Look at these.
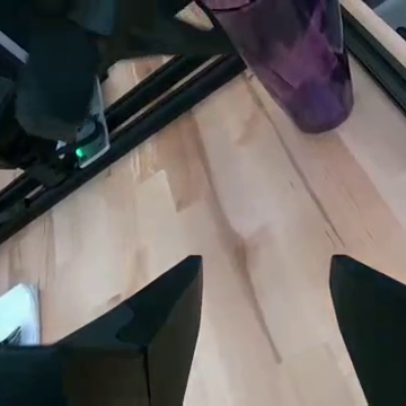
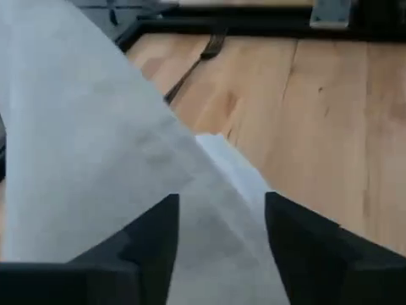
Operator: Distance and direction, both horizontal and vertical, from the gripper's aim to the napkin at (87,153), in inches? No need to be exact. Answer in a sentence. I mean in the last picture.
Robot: I'd say 2 in left and 1 in up.
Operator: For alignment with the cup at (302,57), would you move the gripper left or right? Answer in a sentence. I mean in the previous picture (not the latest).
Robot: I'm going with right.
